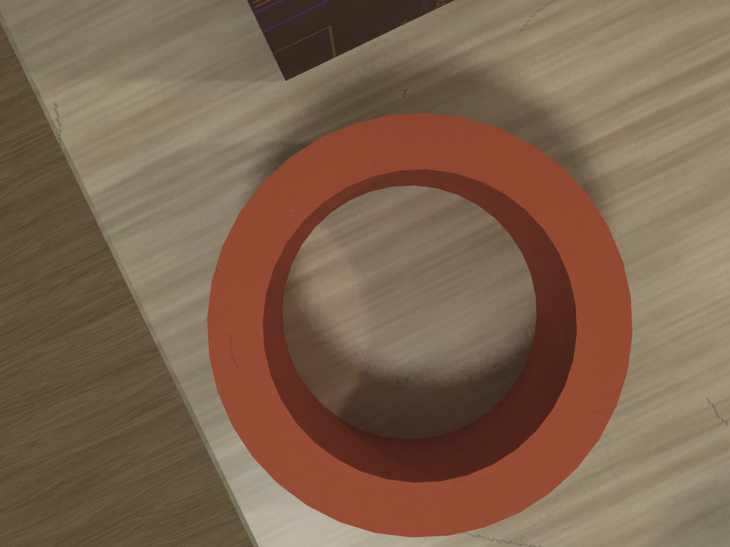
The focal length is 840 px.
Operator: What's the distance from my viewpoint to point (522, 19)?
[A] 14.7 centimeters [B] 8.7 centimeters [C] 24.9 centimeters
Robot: C
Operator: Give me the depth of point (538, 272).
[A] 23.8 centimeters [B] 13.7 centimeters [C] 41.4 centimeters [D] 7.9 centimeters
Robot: A
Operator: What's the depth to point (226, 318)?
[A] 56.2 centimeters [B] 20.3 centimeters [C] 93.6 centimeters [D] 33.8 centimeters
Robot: B
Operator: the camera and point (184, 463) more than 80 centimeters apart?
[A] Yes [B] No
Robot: A
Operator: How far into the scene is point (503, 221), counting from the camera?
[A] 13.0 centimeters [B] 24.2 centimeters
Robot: B
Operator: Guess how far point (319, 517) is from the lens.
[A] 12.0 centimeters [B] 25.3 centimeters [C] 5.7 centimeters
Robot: B
